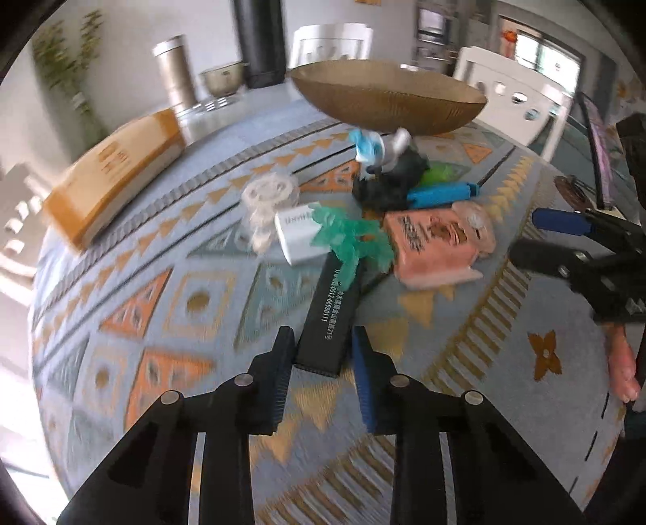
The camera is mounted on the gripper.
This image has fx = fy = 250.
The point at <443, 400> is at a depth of 6.8 cm.
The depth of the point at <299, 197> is 19.0 cm.
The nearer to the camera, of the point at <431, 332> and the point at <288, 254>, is the point at <431, 332>.
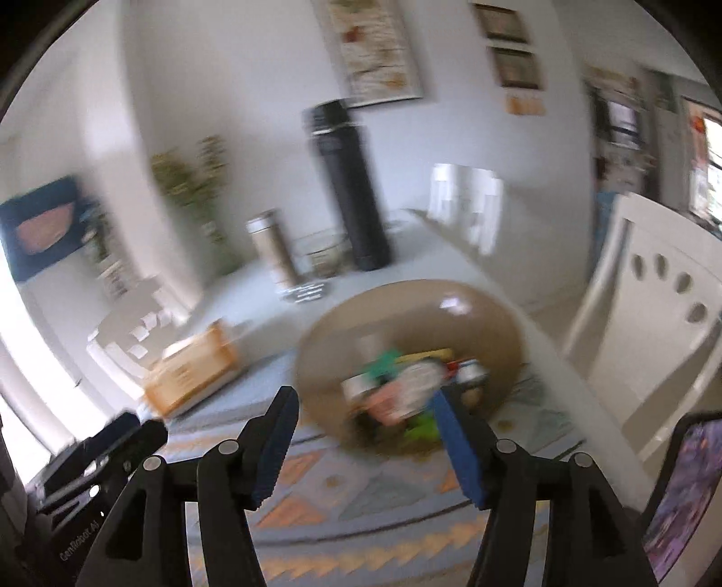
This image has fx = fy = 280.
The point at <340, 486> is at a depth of 25.6 cm.
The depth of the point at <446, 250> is 62.2 cm.
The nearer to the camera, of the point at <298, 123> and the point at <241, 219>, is the point at <298, 123>.
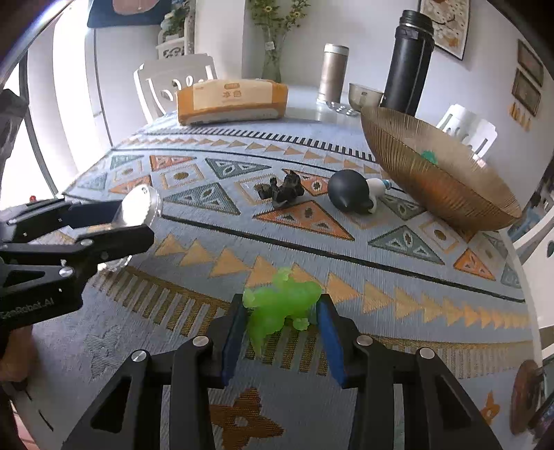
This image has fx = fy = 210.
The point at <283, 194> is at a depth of 17.4 cm.
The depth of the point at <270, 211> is 18.2 cm.
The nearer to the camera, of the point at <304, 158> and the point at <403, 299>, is the point at <403, 299>.
